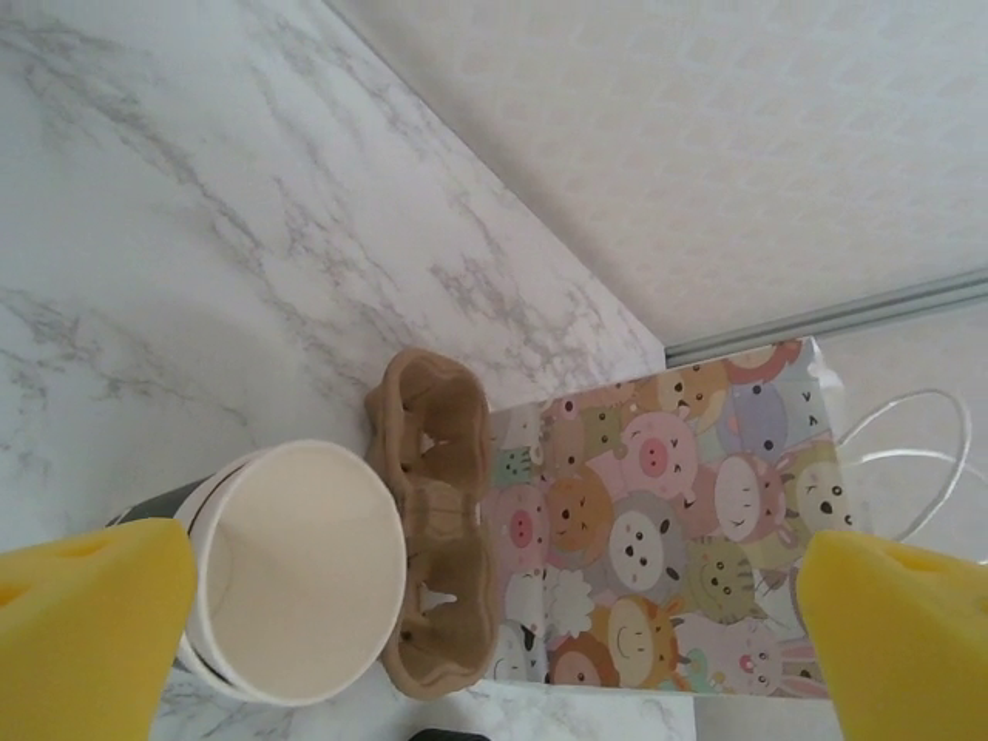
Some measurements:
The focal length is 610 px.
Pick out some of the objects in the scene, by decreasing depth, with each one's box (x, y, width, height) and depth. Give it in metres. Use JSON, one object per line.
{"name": "brown cardboard cup carrier", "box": [366, 349, 134, 350], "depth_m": 0.447}
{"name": "cartoon animal gift bag", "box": [482, 340, 372, 358], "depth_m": 0.400}
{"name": "white paper cup", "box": [171, 442, 235, 265], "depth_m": 0.256}

